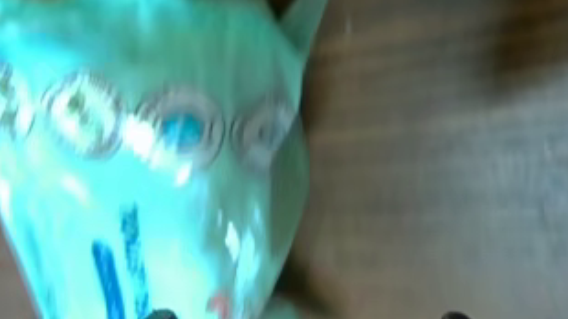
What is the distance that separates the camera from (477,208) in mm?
129

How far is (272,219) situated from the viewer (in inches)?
4.38

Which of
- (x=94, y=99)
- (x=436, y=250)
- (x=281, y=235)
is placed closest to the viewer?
(x=94, y=99)

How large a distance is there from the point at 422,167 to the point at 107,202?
6.5 centimetres

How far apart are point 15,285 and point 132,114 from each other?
0.159 meters

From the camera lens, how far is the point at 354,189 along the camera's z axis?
139mm

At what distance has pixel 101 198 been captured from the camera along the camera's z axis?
104 millimetres

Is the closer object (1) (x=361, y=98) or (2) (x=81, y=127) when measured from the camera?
(2) (x=81, y=127)

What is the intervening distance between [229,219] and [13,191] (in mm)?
40

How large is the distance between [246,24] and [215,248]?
0.039 meters

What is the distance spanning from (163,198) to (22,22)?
1.42 inches

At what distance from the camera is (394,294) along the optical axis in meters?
0.153

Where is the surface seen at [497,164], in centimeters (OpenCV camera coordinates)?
(4.4, 0.1, 12.1)

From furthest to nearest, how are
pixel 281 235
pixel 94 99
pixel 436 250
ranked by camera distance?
pixel 436 250
pixel 281 235
pixel 94 99

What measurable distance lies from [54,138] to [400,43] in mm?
65

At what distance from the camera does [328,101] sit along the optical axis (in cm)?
12.8

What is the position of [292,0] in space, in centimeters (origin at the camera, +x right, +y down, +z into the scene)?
(0.2, -3.2, 11.8)

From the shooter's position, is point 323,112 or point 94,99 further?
point 323,112

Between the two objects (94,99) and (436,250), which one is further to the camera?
(436,250)

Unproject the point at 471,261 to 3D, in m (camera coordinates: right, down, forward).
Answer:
(0.044, 0.023, 0.137)

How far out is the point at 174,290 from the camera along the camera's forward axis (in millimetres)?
112

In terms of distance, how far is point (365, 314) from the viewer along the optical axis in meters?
0.161

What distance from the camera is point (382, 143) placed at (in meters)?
0.129
